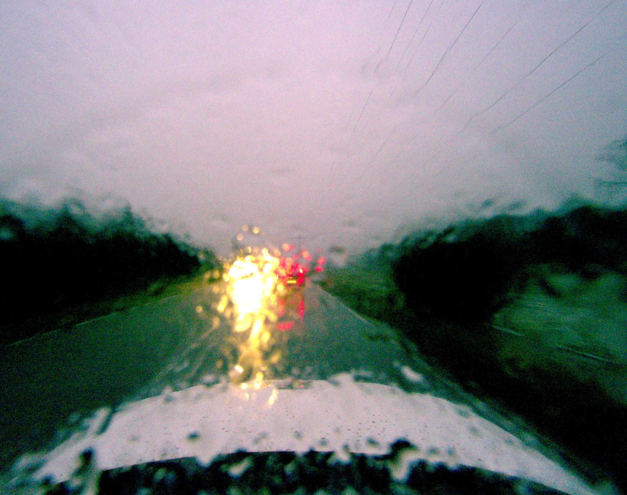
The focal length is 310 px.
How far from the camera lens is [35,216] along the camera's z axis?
12951mm

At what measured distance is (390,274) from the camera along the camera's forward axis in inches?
590

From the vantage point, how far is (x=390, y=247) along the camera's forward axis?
47.4 ft

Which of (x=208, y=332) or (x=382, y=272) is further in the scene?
(x=382, y=272)

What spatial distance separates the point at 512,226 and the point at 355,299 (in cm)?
557

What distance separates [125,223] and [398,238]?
17.7 metres

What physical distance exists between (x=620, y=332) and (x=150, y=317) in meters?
23.3

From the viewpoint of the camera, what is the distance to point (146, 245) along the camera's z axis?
968 inches

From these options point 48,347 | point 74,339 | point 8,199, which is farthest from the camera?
point 8,199

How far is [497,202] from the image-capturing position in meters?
9.10

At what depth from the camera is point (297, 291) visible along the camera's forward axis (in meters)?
17.1

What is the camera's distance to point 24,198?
12.5 m

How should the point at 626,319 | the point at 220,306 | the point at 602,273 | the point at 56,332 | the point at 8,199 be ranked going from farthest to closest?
the point at 602,273, the point at 626,319, the point at 8,199, the point at 220,306, the point at 56,332

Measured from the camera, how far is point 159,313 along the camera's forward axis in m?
9.45

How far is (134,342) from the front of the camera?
19.4 feet

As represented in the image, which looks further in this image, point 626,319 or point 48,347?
point 626,319

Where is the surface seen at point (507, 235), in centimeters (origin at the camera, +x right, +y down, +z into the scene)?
(549, -32, 957)

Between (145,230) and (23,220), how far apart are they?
20048 mm

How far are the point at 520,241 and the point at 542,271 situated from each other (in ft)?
2.88

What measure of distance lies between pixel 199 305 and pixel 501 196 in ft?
33.0

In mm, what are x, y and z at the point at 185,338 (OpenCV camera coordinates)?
(-2703, 1898, 6230)

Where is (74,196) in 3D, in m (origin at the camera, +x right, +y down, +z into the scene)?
(-11.70, -2.45, 14.22)

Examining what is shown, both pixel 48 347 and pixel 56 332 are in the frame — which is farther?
pixel 56 332
